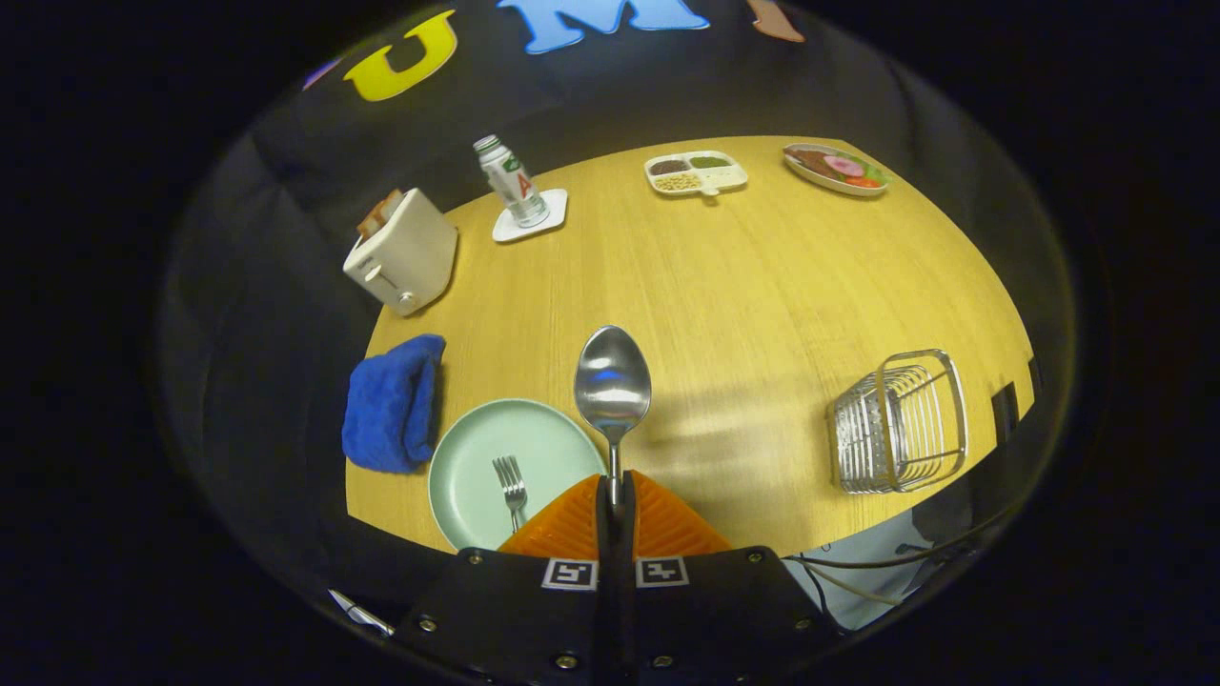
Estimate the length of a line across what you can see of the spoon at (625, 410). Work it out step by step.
Real size ≈ 3.3 cm
Edges: (587, 423), (650, 402)
Size in the image = √((650 − 587)² + (423 − 402)²) = 66 px
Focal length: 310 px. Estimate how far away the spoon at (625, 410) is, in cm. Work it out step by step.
Distance from the camera = focal length × real size ÷ size in the image = 310 × 3.3 ÷ 66 = 15.5 cm
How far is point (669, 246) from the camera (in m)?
0.376
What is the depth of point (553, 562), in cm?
6.3
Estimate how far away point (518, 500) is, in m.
0.245
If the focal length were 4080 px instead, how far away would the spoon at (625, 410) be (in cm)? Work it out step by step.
Distance from the camera = focal length × real size ÷ size in the image = 4080 × 3.3 ÷ 66 = 204.0 cm
